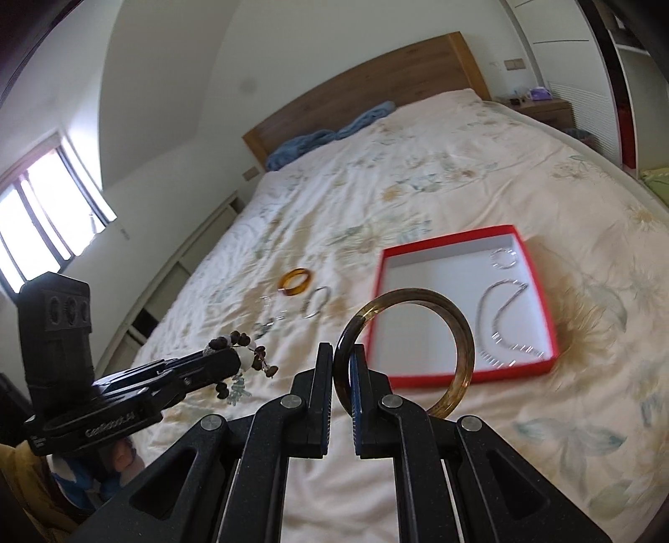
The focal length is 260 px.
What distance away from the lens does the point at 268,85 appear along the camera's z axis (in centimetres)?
148.8

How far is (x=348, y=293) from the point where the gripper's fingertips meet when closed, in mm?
306

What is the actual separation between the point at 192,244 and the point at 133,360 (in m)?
0.995

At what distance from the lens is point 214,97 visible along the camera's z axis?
157.4cm

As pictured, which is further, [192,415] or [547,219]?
[192,415]

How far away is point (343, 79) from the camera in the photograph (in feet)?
4.487

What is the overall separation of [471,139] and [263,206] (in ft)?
3.604

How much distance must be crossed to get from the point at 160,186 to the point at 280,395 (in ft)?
6.506

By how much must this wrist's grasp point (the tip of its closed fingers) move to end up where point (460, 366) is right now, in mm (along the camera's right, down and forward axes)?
(61, 6, -10)

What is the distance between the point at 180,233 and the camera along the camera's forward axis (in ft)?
5.464

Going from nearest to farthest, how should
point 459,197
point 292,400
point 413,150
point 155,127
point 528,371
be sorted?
point 292,400 → point 528,371 → point 459,197 → point 413,150 → point 155,127

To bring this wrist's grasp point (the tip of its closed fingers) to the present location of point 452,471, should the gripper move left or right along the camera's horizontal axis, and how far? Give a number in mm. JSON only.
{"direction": "right", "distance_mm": 30}

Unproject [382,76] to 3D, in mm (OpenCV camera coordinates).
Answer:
(282, -1403, 1301)

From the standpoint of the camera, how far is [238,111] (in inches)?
65.35

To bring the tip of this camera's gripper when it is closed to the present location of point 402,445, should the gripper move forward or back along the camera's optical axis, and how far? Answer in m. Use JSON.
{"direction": "back", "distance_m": 0.071}

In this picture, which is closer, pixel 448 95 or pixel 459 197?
pixel 459 197

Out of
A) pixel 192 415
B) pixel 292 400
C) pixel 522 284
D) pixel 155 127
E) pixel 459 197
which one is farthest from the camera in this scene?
pixel 155 127

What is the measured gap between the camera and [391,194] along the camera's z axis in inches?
24.30

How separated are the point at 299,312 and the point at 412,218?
0.937 ft

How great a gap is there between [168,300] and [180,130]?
148.0 centimetres

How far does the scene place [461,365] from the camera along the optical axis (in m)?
0.119

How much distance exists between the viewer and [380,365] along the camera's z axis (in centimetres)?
30.4

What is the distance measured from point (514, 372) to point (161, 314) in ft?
6.189

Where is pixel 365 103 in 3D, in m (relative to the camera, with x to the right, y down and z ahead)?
(0.168, -1.256, 1.459)

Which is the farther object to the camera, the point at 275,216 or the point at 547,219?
the point at 275,216

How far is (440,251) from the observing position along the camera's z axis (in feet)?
1.188

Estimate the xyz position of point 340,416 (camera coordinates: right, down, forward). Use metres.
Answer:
(0.000, 0.153, 0.273)
